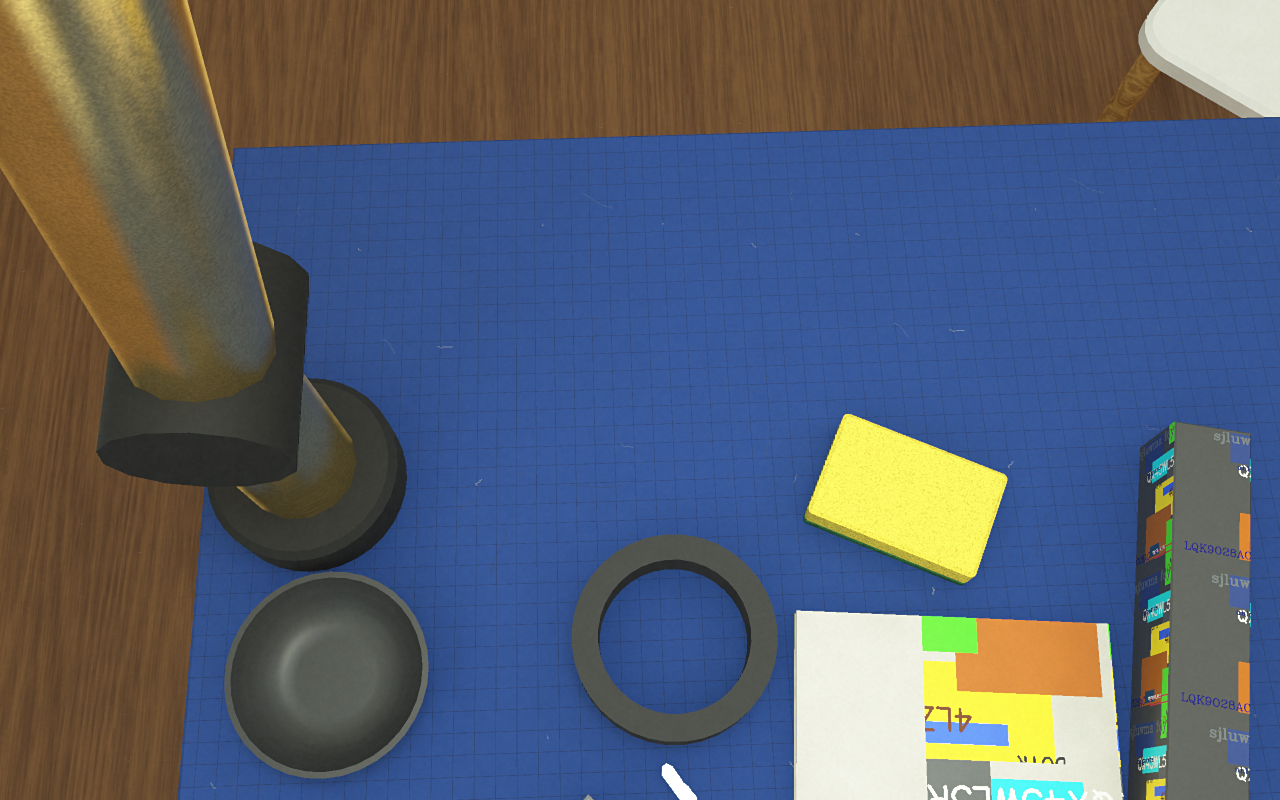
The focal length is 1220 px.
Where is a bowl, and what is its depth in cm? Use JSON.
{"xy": [326, 675], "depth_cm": 61.7}
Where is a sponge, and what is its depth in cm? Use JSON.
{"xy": [906, 500], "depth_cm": 62.7}
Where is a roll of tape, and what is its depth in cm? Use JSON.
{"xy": [713, 569], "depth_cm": 61.6}
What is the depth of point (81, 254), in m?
0.335
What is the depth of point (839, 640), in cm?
61.8
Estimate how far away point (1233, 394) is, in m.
0.673
